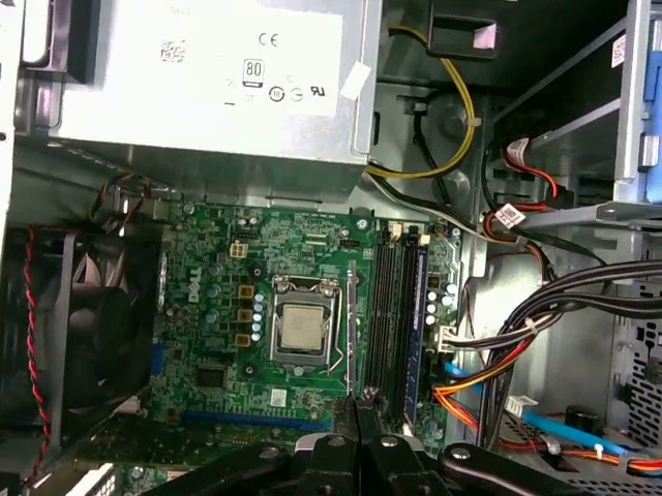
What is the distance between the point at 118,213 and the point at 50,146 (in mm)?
81

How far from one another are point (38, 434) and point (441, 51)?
0.775 feet

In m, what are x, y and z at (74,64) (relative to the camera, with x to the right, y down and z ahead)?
(-0.102, -0.076, 0.163)

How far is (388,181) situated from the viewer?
32.2 cm

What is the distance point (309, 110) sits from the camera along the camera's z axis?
0.171 m

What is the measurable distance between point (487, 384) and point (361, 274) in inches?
4.59

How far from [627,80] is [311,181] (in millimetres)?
151

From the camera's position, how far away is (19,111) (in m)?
0.158

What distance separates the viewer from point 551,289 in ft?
0.855

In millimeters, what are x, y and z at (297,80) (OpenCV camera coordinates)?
(-13, -73, 171)

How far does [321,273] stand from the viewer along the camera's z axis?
0.314 metres

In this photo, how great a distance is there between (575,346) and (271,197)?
0.912 feet

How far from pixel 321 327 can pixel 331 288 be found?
30mm

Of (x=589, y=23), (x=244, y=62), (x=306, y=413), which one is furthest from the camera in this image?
(x=306, y=413)

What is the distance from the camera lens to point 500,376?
26.7 centimetres

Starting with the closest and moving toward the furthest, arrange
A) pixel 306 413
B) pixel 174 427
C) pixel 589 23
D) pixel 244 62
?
pixel 244 62, pixel 589 23, pixel 174 427, pixel 306 413

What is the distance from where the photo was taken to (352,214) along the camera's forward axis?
31.5 cm

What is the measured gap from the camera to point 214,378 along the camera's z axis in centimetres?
30.9

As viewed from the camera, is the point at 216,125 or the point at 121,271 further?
the point at 121,271

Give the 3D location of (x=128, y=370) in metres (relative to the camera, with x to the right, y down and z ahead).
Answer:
(-0.117, 0.068, 0.238)

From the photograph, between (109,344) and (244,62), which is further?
(109,344)

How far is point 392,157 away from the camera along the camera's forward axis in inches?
12.80
